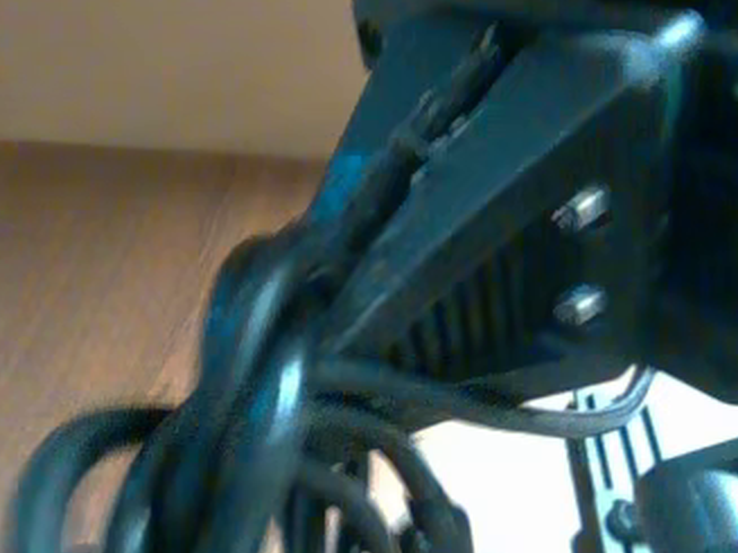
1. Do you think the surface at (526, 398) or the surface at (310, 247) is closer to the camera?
the surface at (310, 247)
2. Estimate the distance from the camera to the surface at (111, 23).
794 millimeters
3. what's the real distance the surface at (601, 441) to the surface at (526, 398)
439 millimeters
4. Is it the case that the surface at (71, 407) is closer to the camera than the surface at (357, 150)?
no
